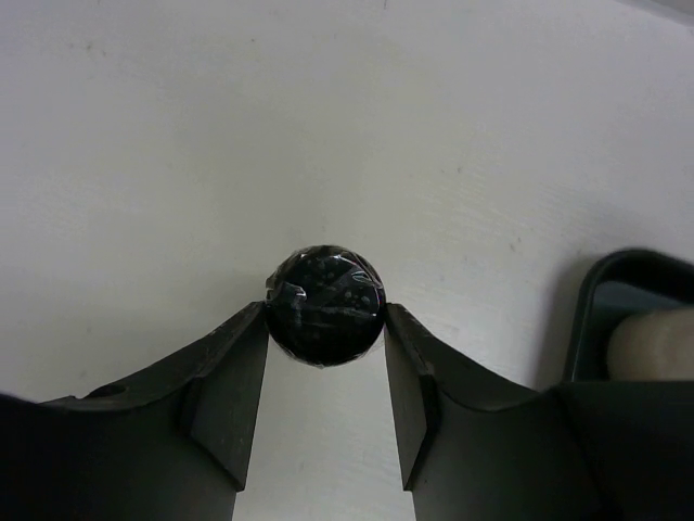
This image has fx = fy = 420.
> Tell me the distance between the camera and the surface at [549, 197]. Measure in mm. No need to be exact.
273mm.
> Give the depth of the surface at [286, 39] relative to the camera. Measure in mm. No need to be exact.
279mm.
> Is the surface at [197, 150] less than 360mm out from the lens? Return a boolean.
True
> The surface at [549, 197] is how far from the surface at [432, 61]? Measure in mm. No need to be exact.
120mm.
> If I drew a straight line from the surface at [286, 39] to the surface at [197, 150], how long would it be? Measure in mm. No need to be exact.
97mm.
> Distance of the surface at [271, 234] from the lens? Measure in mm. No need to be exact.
252mm.
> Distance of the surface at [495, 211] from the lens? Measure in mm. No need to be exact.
268mm.
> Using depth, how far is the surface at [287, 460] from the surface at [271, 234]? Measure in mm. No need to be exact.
127mm.
